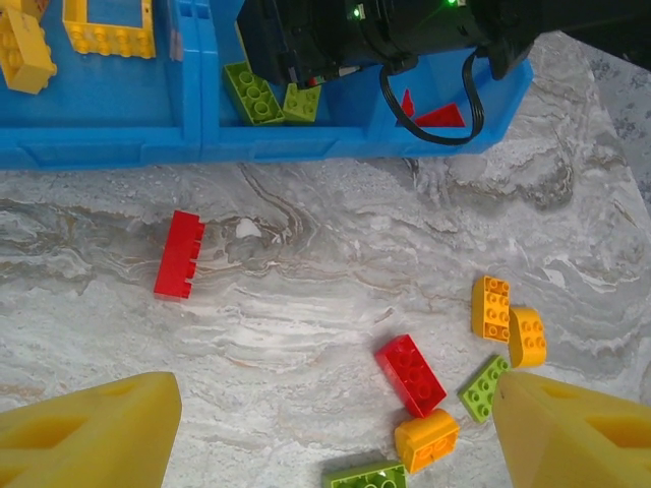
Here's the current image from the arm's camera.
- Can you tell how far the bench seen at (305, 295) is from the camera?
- 13.8 inches
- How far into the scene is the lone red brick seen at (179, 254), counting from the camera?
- 11.4 inches
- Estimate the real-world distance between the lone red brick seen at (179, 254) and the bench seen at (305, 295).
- 4.4 inches
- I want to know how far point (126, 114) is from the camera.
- 13.1 inches
